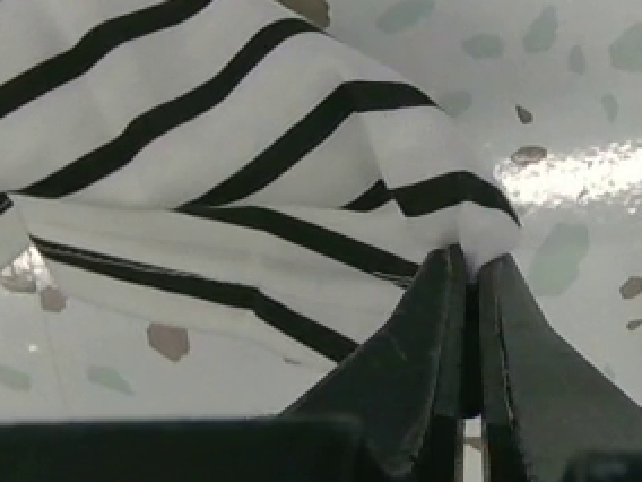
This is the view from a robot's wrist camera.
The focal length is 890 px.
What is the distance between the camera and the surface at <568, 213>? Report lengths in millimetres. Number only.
260
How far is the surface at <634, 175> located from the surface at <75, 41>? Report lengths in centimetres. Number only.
15.8
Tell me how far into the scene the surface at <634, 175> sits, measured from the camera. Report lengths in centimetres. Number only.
25.5
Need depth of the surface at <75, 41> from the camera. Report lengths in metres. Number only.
0.230
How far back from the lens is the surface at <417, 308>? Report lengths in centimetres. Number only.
11.4
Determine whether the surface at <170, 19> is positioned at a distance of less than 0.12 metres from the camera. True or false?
false
